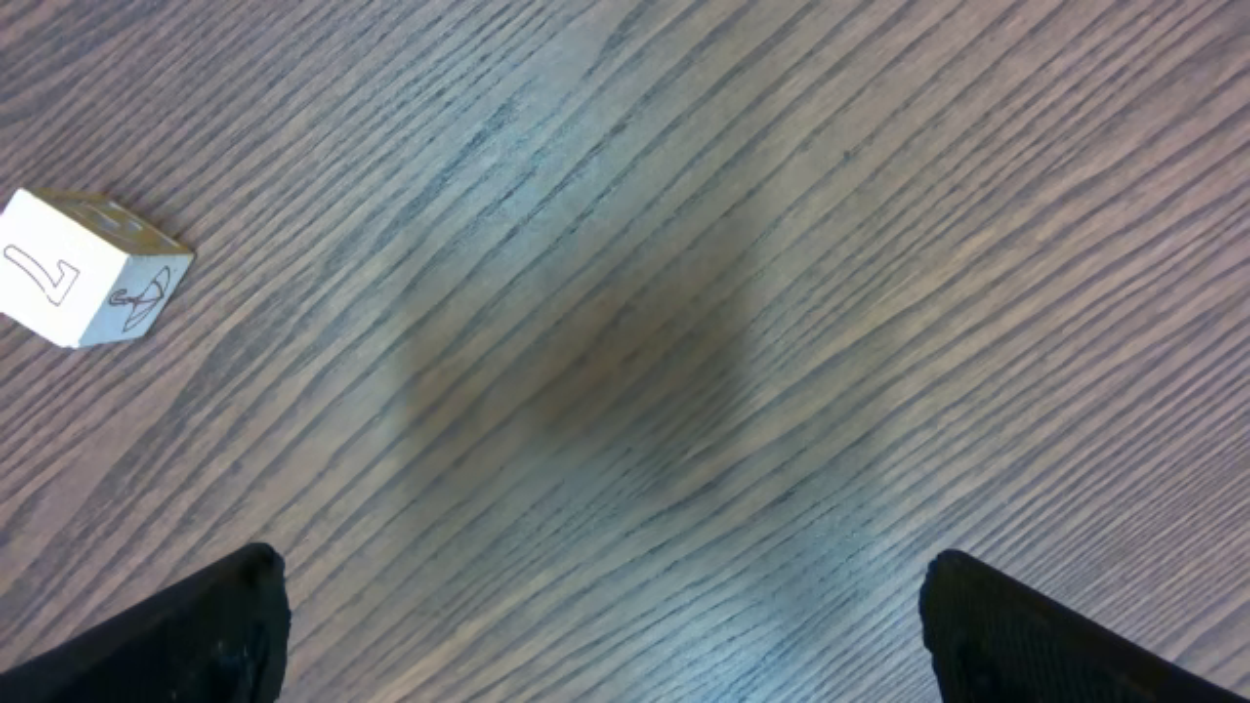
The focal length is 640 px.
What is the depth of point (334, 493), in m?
0.200
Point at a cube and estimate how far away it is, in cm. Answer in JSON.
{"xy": [92, 266], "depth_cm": 15.8}
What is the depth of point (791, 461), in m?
0.206
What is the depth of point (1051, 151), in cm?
19.5
